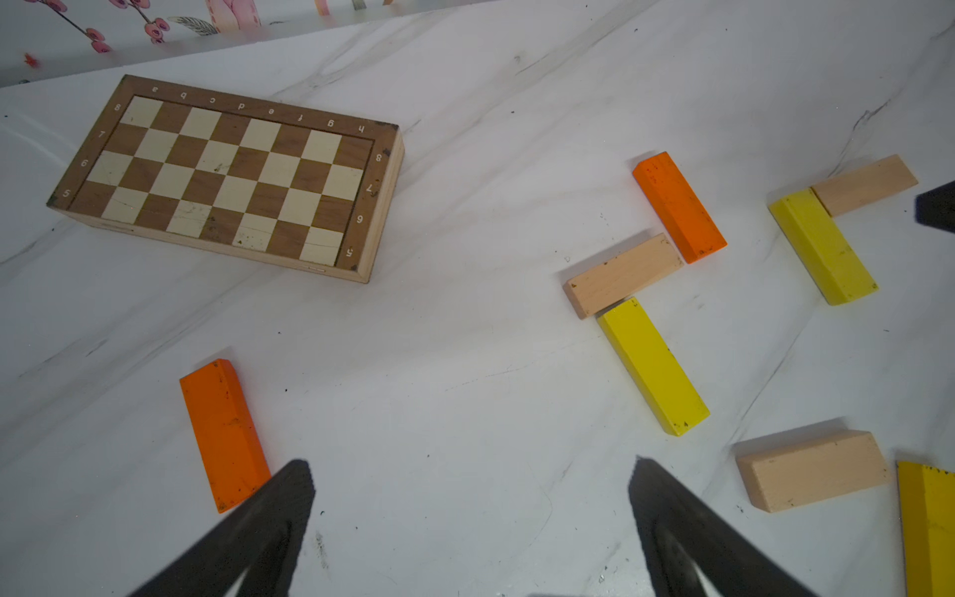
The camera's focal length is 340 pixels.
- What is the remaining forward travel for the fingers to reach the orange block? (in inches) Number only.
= 3.8
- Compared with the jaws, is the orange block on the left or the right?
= left
